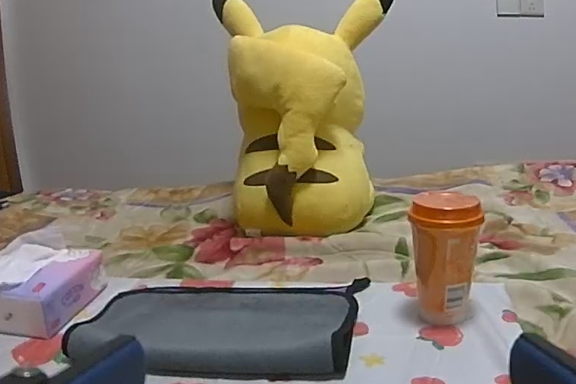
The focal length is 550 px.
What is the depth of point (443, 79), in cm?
184.5
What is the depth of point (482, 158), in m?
1.918
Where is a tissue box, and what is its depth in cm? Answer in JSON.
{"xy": [34, 307], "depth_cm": 56.5}
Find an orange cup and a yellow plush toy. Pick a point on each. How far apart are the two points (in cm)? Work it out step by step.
Orange cup: at (446, 219), depth ≈ 55.4 cm
Yellow plush toy: at (296, 81), depth ≈ 85.0 cm
Offset in the image plane ≈ 27.3 cm
Depth offset = 85.0 - 55.4 = 29.6 cm
Total distance = √(offset in the image plane² + depth offset²) = √(27.3² + 29.6²) = 40.3 cm
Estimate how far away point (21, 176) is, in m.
2.078
